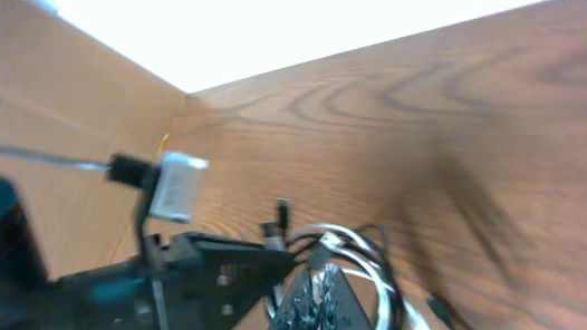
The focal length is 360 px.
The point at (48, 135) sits 0.85 meters from the camera.
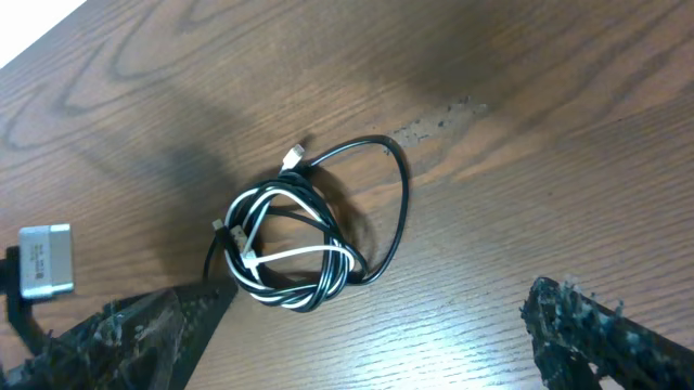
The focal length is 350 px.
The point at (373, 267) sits 0.27 meters from the camera.
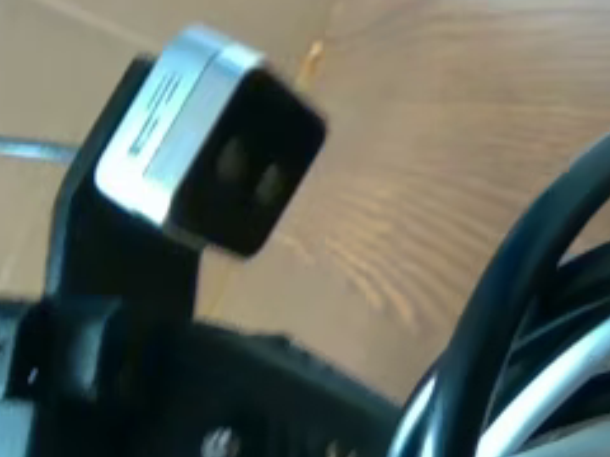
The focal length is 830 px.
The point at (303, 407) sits 0.16 meters from the camera.
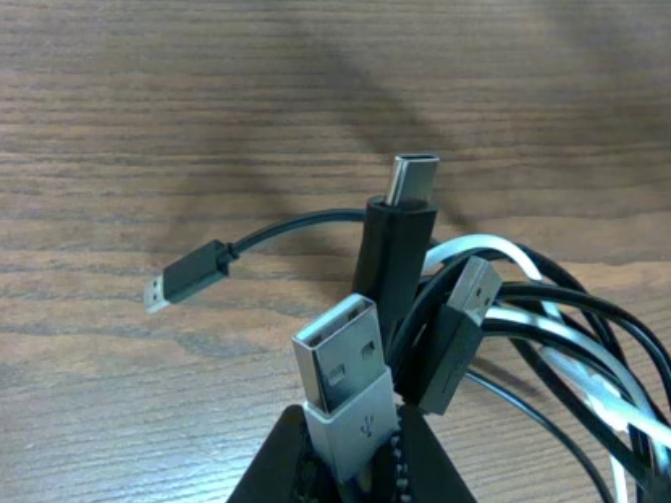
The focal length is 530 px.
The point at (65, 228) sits 0.23 meters from the camera.
